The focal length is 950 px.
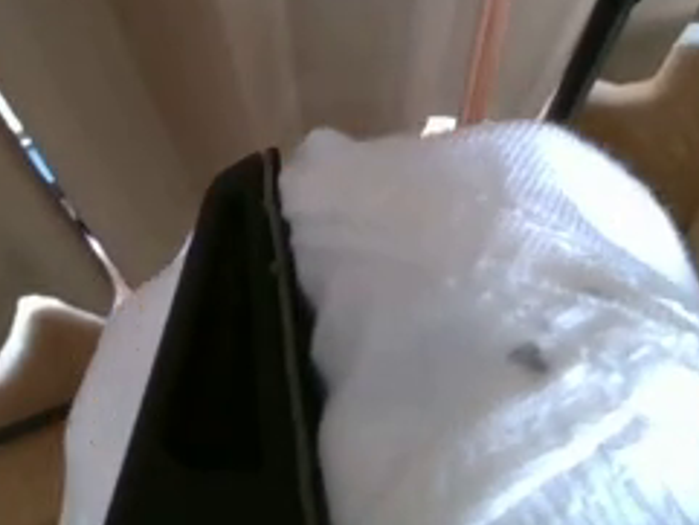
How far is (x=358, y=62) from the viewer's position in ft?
3.411

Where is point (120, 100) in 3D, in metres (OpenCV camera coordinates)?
(-0.220, -0.156, 0.885)

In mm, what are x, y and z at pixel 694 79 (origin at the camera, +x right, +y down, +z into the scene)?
(493, -267, 1443)

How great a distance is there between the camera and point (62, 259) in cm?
110.1

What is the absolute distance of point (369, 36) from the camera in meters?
0.987

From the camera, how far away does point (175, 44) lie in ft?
2.748

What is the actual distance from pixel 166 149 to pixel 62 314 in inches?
15.10

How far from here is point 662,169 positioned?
1.393 meters

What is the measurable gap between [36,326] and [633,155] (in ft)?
2.872

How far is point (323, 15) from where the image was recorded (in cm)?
96.0

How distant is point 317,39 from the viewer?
3.287ft

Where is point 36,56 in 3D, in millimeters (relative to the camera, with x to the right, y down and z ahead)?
(-248, -163, 722)

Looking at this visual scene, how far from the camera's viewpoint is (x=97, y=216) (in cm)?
99.0

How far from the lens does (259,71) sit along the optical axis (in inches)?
36.49

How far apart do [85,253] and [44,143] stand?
0.294 meters

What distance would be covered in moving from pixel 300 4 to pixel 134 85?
0.184 m
